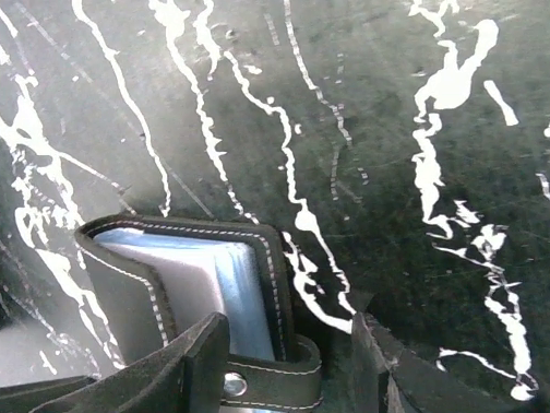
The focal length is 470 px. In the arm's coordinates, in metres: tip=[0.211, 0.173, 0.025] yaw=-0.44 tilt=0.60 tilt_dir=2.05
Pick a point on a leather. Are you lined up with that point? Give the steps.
Leather: pixel (283, 381)
Where the gripper would land if it went straight down: (308, 300)
Offset right in the picture ≈ 0.004 m
Offset up in the picture ≈ -0.016 m
Picture right, in the arm's axes = (cos(yaw), sin(yaw)) = (cos(-0.44), sin(-0.44)) = (0.905, -0.426)
Picture up, in the arm's axes = (-sin(yaw), cos(yaw)) = (0.426, 0.905)
Move = offset right * picture right + offset up * picture up = 0.004 * (0.905, -0.426) + (-0.016) * (0.426, 0.905) = (-0.003, -0.016) m
Goal = tip + move = (0.211, 0.173) + (-0.003, -0.016) = (0.208, 0.157) m
Distance to move = sqrt((-0.003)^2 + (-0.016)^2) = 0.016 m
Lined up (within 0.02 m)? 0.016 < 0.02, so yes
